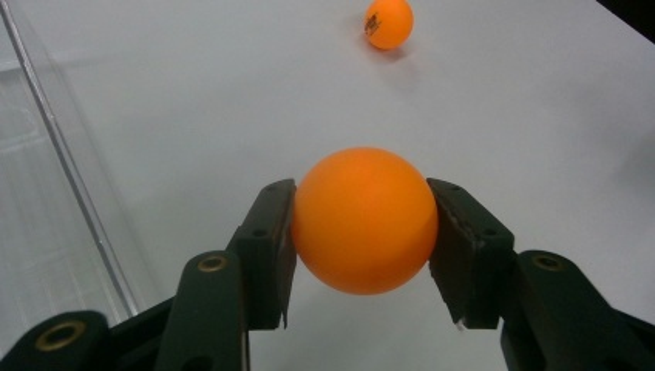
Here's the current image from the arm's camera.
Query: How wide does the hand have to open to take the orange ball at 365,221 in millimeters?
Result: About 35 mm, judging by the image.
Query: What's the camera's distance to the orange ball at 365,221 in millimeters?
Result: Its depth is about 72 mm.
